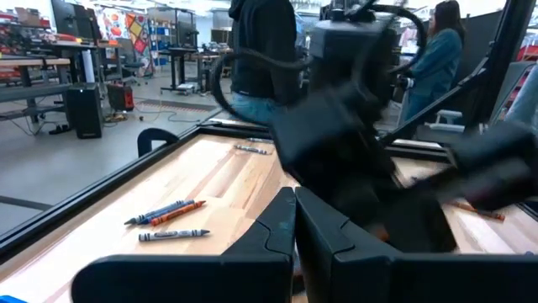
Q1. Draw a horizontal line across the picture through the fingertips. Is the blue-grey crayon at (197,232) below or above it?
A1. Below.

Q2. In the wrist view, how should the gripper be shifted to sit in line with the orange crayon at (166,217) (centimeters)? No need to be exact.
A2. Left by 17cm, down by 17cm.

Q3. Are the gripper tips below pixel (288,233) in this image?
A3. No.

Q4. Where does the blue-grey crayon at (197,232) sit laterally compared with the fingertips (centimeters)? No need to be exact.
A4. Left by 11cm.

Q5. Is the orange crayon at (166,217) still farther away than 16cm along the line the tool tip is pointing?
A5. Yes.

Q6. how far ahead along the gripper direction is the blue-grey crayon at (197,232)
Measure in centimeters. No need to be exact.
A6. 22cm.

